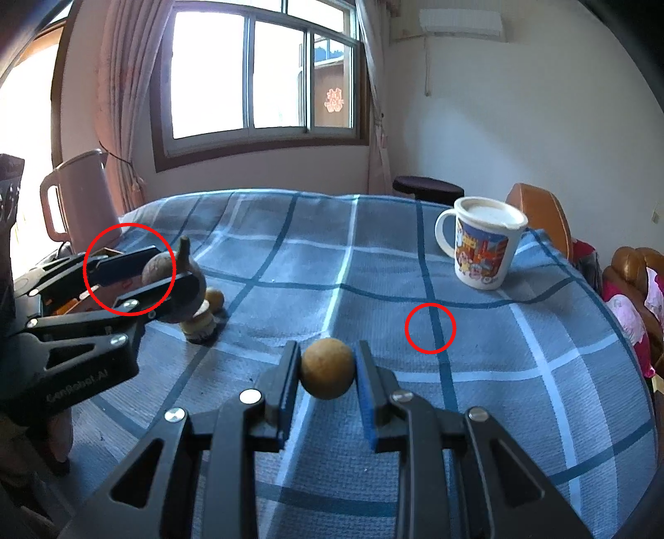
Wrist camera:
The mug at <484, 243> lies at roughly 24 cm from the camera.
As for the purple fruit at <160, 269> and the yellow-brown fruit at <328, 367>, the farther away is the purple fruit.
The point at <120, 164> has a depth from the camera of 75 cm.
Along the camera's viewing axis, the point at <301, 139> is 159 cm out.
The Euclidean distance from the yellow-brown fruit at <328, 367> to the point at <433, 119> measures 261 cm.
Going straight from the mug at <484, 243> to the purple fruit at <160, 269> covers 31 cm.
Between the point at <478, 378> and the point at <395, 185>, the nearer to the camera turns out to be the point at <478, 378>.
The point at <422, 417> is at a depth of 7 cm.
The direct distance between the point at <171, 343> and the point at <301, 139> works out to 176 cm.
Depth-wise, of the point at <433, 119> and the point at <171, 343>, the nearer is the point at <171, 343>.
